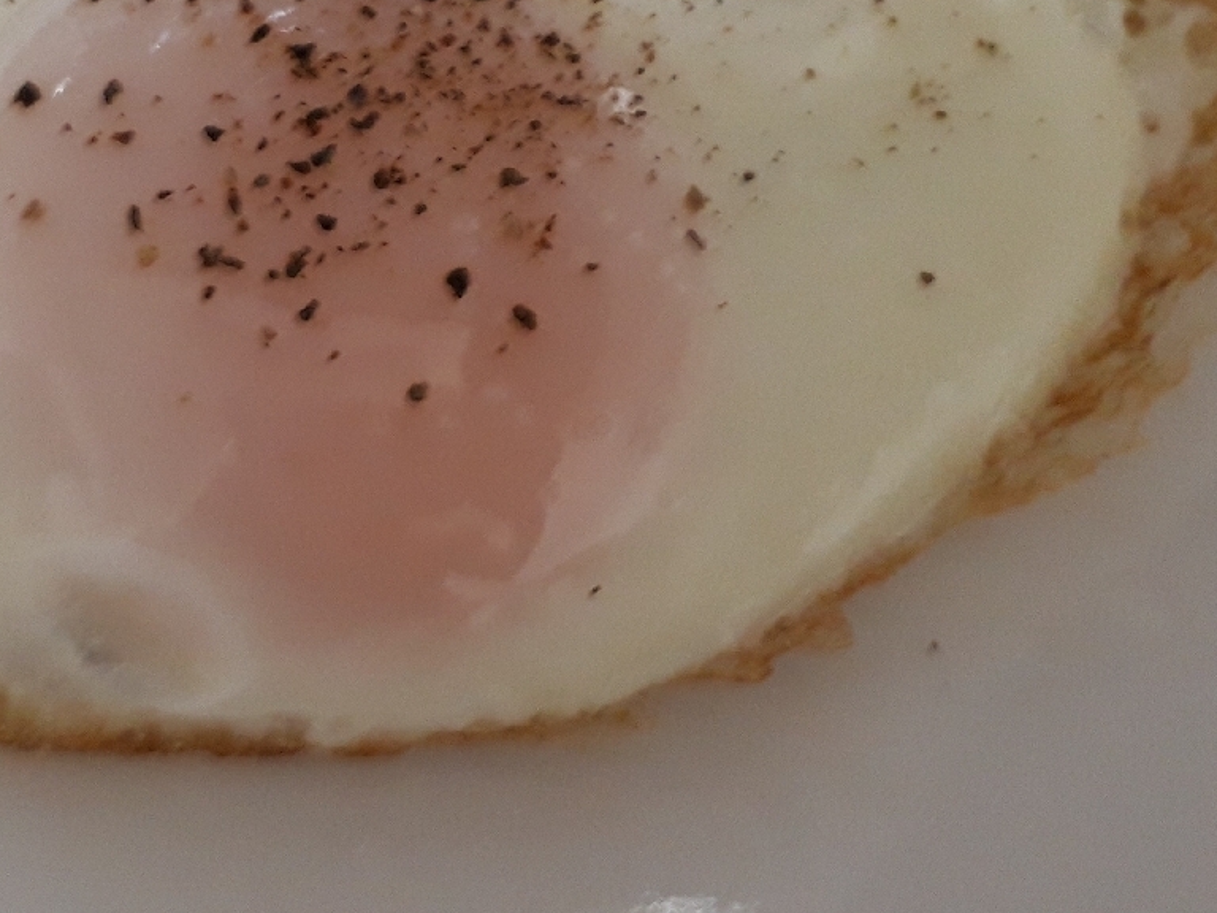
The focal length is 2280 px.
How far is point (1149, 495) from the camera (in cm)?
13.2
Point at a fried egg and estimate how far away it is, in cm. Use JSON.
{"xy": [333, 49], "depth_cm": 13.3}
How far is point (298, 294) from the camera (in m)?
0.128
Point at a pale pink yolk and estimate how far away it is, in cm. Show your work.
Pixel: (327, 271)
Opposite edges: (41, 30), (631, 519)
Size in the image = sqrt((631 - 41)^2 + (519 - 30)^2) = 766 px
Actual size ≈ 4.3 cm
Distance = focal length * actual size / size in the image = 2280 * 4.3 / 766 = 12.8 cm
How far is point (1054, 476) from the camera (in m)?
0.133
